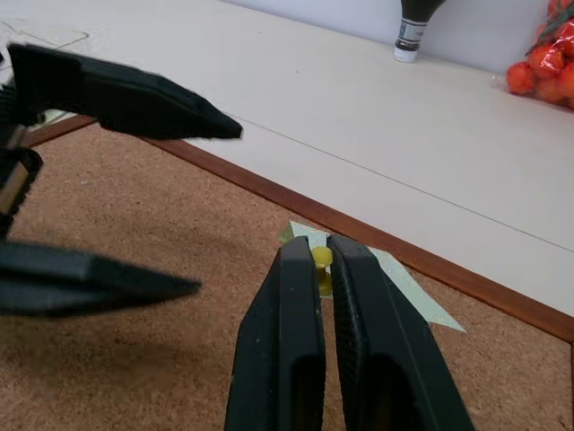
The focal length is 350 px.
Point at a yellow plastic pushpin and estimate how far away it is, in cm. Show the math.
Pixel: (321, 253)
Endpoints: (320, 247), (330, 294)
Span in pixels = √((330 - 320)² + (294 - 247)²) = 48 px
Real span ≈ 1.3 cm
Depth = focal length × real span / span in pixels = 350 × 1.3 / 48 = 9.5 cm
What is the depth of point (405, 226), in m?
0.25
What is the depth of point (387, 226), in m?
0.25
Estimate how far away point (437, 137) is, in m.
0.36
